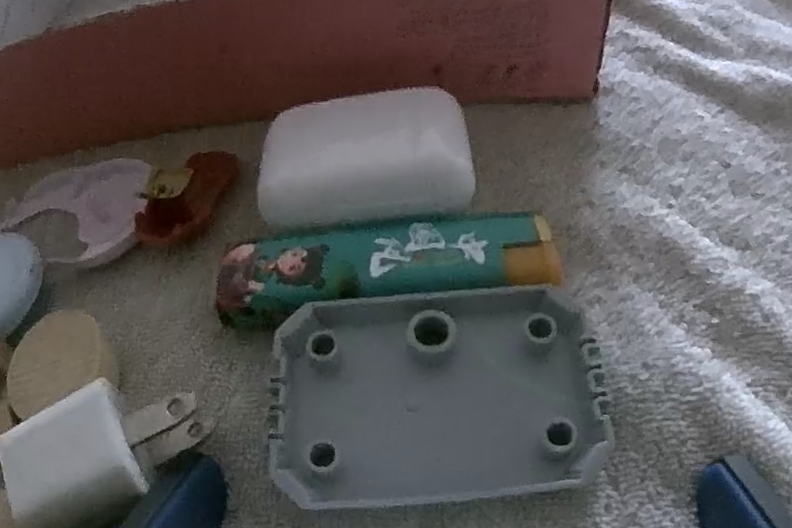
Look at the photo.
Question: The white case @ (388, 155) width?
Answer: 5.2 cm, roughly.

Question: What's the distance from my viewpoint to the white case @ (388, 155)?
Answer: Roughly 13.1 cm.

